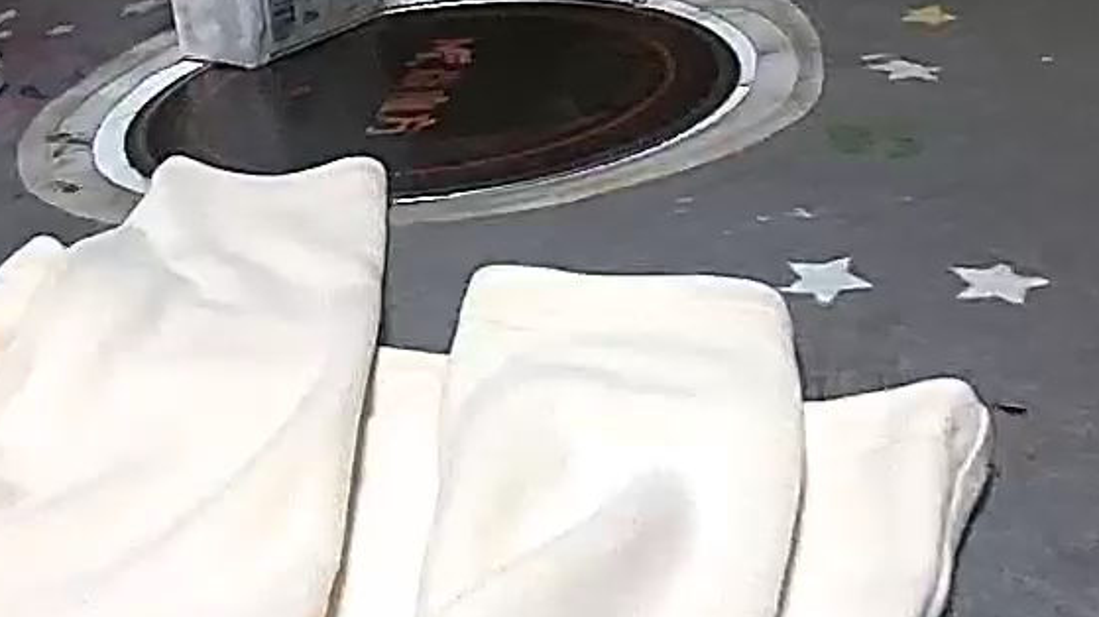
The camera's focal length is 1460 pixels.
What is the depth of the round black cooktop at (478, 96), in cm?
57.1
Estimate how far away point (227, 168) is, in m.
0.51
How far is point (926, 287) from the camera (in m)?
0.37
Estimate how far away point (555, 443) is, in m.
0.30
